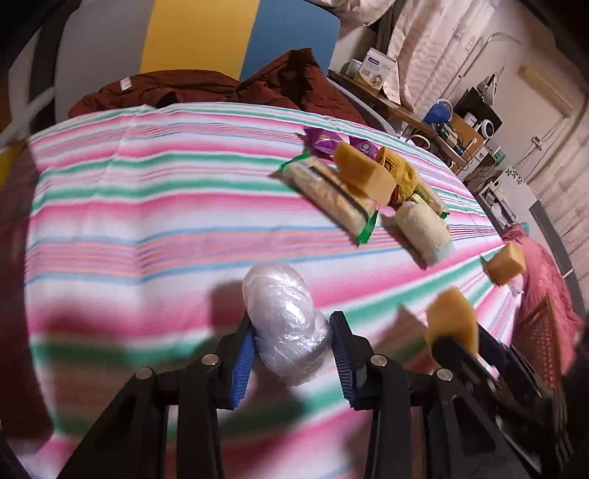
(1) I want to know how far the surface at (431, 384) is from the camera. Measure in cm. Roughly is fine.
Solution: 6 cm
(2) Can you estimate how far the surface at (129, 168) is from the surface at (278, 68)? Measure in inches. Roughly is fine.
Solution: 25 in
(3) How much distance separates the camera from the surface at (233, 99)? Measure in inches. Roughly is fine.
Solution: 22 in
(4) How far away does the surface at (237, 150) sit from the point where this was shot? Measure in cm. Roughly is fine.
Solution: 23 cm
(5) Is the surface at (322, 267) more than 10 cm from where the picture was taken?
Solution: yes
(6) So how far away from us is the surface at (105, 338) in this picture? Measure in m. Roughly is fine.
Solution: 0.09 m
